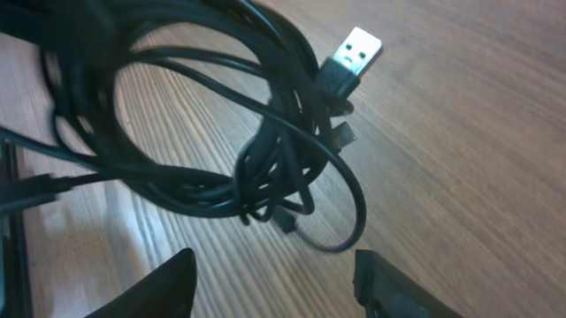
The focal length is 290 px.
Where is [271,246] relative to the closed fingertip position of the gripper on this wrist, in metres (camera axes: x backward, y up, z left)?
(-0.140, -0.038, 0.007)

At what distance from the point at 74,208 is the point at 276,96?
1.010 feet

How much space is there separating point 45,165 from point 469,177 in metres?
0.448

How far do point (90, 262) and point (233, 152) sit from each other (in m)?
0.168

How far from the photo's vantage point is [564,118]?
23.0cm

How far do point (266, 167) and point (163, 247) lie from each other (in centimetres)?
19.5

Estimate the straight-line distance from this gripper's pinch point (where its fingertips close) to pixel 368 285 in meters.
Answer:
0.028

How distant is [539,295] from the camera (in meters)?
0.181

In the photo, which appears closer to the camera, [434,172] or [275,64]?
[275,64]

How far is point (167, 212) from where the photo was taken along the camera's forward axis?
0.272m

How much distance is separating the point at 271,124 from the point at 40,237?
32.7cm

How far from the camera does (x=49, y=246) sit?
285 millimetres

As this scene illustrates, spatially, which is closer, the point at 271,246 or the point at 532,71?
the point at 271,246

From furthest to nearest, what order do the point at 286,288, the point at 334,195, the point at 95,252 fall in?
1. the point at 95,252
2. the point at 334,195
3. the point at 286,288

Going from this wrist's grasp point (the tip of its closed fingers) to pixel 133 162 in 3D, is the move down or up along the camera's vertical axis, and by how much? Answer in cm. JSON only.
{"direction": "up", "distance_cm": 3.3}

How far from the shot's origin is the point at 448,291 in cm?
19.3

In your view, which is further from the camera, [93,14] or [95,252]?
[95,252]

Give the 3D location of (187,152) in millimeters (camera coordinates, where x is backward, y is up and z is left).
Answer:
(-301, 6, 97)

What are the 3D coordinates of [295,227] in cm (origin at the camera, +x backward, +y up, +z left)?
(-23.7, -5.7, -1.3)

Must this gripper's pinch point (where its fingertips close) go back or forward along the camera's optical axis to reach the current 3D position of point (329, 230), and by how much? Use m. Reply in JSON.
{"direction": "forward", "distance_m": 0.135}

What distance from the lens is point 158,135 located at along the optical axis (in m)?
0.323

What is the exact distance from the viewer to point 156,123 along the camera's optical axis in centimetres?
33.3

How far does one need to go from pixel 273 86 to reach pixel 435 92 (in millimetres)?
233

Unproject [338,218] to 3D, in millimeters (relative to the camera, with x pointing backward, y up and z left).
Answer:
(-233, -49, -47)

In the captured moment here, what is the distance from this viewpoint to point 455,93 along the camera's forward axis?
0.263 m

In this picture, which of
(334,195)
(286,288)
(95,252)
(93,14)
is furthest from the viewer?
(95,252)

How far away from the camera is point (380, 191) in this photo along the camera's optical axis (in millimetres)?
236
